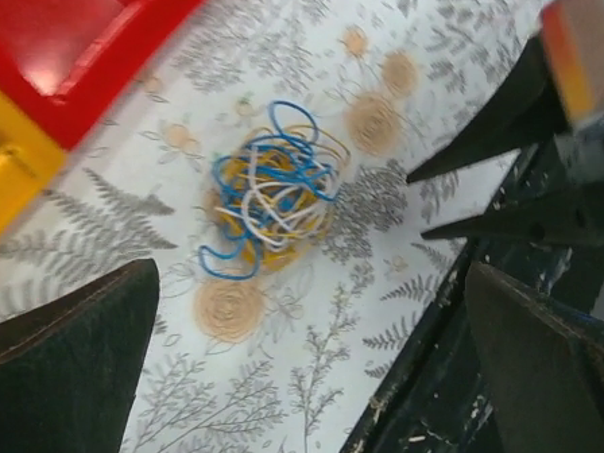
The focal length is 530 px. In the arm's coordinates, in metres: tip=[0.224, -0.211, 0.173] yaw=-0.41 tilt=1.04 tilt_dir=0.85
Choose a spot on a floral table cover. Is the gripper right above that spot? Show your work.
Floral table cover: at (379, 10)
Going straight down, the gripper lands at: (184, 266)
Offset right in the picture: about 0.123 m
Offset up in the picture: about 0.169 m
Picture right, in the arm's axes = (cos(yaw), sin(yaw)) = (cos(-0.41), sin(-0.41)) = (0.917, -0.399)
Picture up, in the arm's axes = (-sin(yaw), cos(yaw)) = (0.399, 0.917)
Move = offset right * picture right + offset up * picture up = 0.123 * (0.917, -0.399) + 0.169 * (0.399, 0.917) = (0.180, 0.106) m
Target = tip + move = (0.224, -0.211) + (0.180, 0.106) = (0.404, -0.105) m
Distance to move = sqrt(0.180^2 + 0.106^2) = 0.209 m
Lined up (within 0.02 m)? 0.209 >= 0.02, so no
